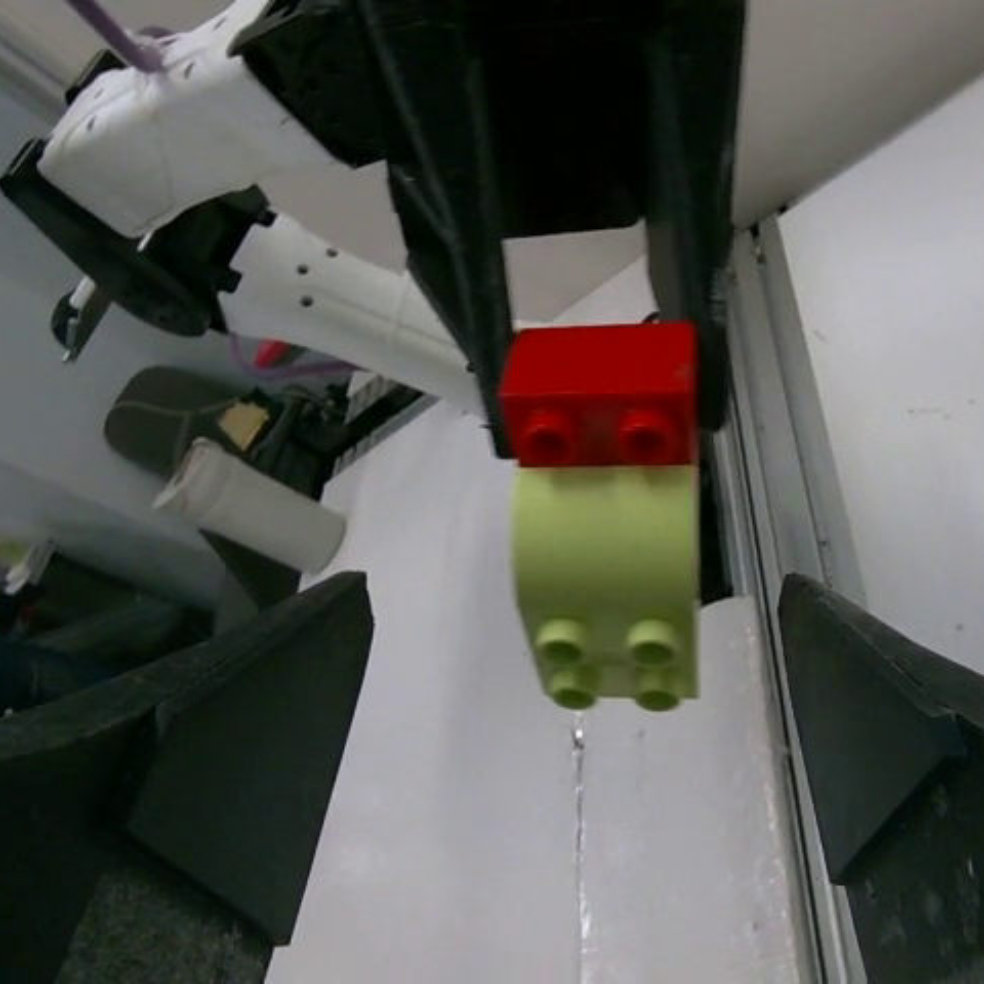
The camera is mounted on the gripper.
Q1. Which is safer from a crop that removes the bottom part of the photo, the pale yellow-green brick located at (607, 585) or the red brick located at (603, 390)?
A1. The red brick

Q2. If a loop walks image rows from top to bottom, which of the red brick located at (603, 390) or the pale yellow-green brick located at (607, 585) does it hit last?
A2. The pale yellow-green brick

